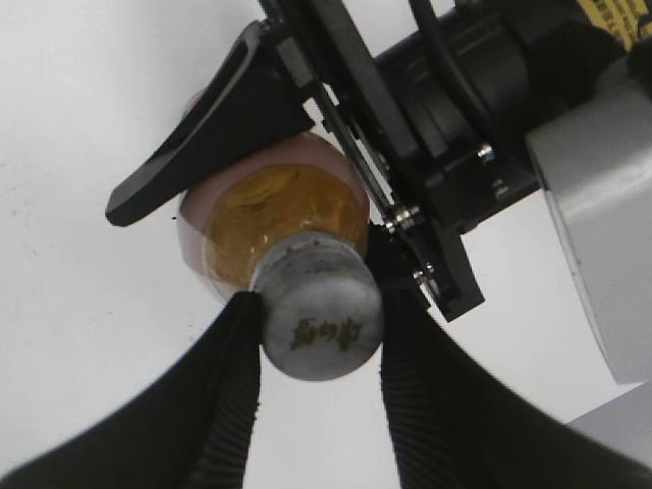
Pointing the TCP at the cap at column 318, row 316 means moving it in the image up.
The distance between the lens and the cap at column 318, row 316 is 0.108 meters.
